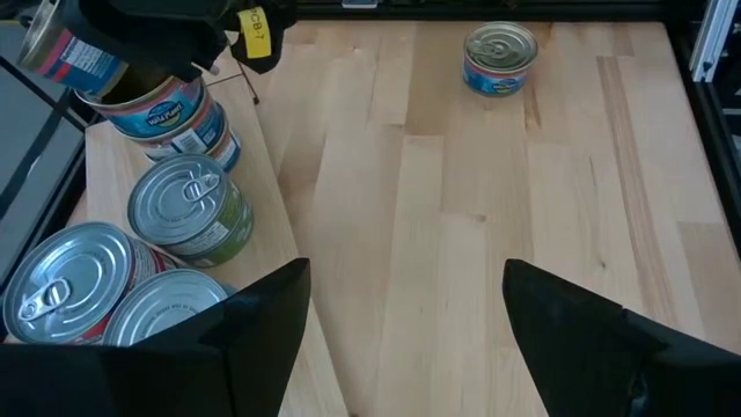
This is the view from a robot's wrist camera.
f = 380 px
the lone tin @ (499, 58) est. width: 0.075 meters.
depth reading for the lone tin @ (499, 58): 0.431 meters.
